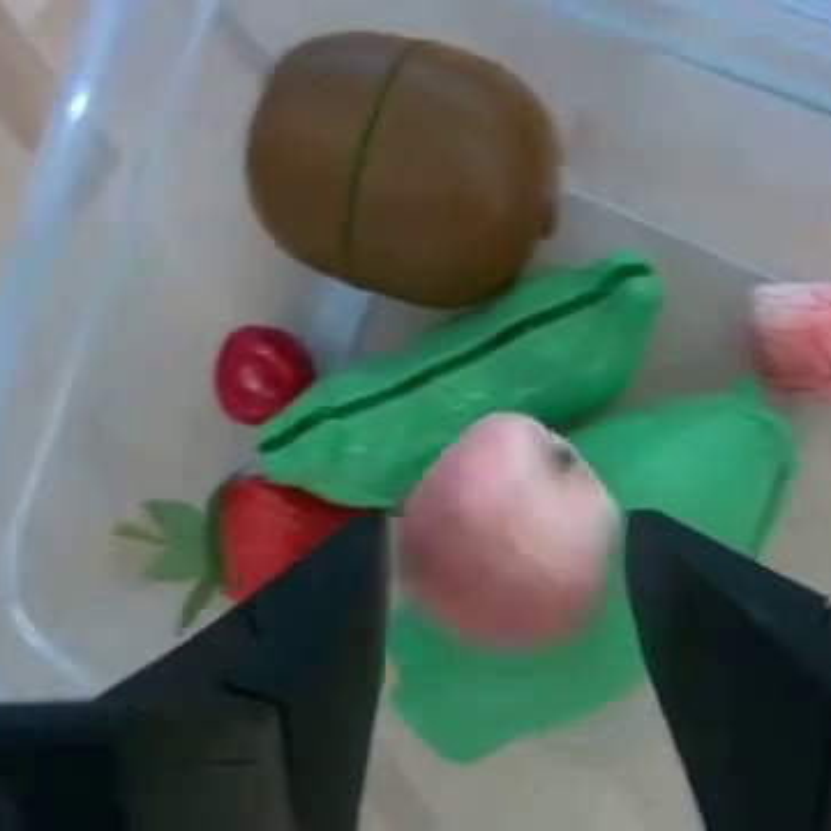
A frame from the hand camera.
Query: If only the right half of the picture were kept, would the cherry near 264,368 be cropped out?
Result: yes
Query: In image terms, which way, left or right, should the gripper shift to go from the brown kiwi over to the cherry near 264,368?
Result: left
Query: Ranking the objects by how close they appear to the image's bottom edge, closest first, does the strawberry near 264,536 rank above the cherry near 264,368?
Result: yes
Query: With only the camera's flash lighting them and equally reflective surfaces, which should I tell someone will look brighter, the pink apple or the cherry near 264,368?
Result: the pink apple
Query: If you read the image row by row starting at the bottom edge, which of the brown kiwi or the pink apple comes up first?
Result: the pink apple
